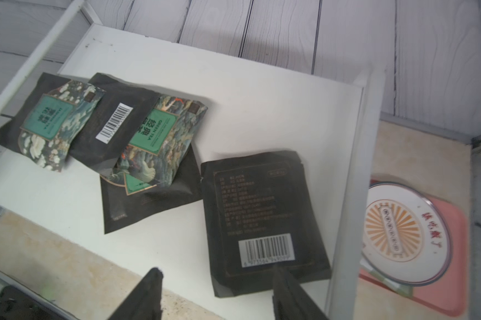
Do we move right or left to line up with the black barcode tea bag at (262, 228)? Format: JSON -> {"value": "right"}
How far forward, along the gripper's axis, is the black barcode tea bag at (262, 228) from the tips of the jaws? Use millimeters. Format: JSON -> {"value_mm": 37}
